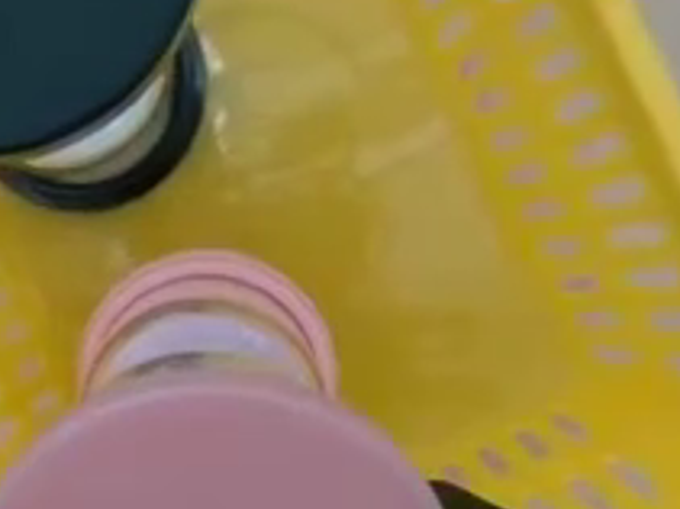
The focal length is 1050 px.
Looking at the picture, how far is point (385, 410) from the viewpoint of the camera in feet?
0.66

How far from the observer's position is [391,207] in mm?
201

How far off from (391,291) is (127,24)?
0.372 ft

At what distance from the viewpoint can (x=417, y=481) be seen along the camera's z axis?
8.6 cm

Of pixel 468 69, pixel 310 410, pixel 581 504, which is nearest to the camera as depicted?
pixel 310 410

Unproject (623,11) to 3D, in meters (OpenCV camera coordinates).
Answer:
(0.035, -0.031, 0.149)

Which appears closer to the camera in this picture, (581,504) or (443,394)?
(581,504)

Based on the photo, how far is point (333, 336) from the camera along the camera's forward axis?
200 mm

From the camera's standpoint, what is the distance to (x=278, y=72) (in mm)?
198

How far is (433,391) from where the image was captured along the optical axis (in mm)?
201

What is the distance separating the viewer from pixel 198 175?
0.20 meters

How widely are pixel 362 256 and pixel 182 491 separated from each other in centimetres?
12.1

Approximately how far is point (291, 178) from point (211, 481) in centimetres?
12.1

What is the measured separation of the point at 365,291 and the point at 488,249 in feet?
0.08

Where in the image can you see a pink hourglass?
(204, 343)

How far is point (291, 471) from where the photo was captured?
83mm

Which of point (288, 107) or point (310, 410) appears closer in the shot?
point (310, 410)

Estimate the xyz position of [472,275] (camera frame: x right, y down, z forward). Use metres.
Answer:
(0.023, 0.004, 0.202)
